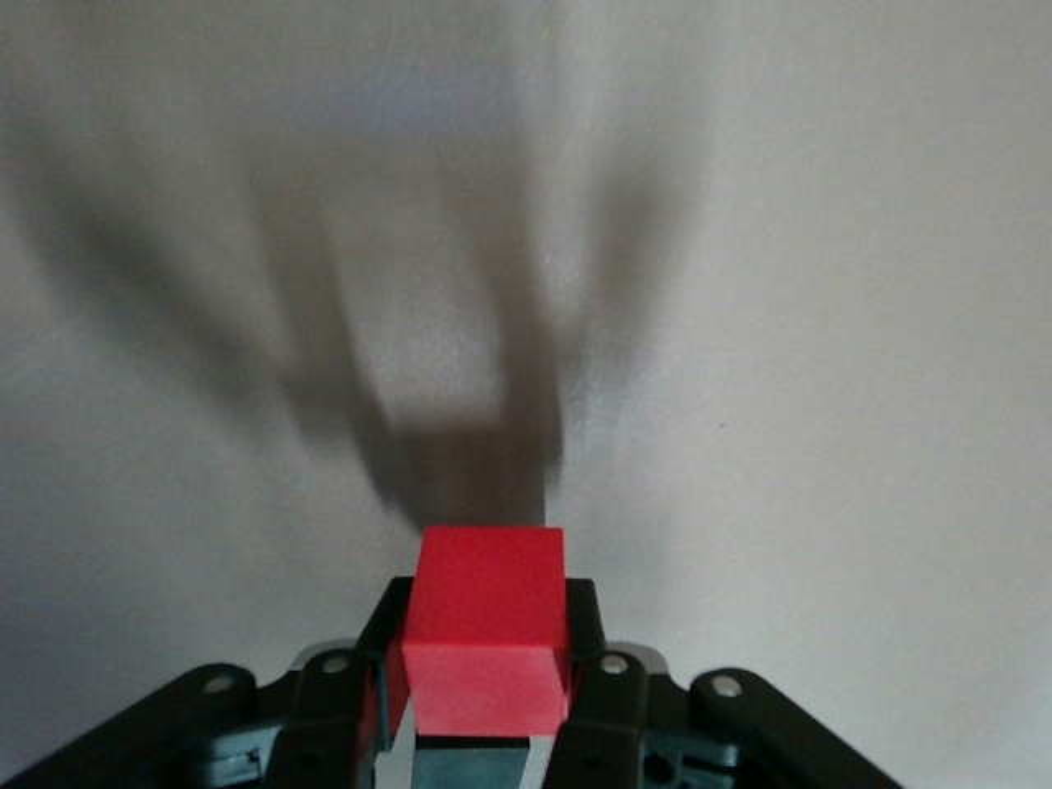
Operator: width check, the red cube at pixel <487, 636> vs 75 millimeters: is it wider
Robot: no
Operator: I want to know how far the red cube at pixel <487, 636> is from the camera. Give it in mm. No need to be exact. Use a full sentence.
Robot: The camera sees the red cube at pixel <487, 636> at a depth of 131 millimeters.
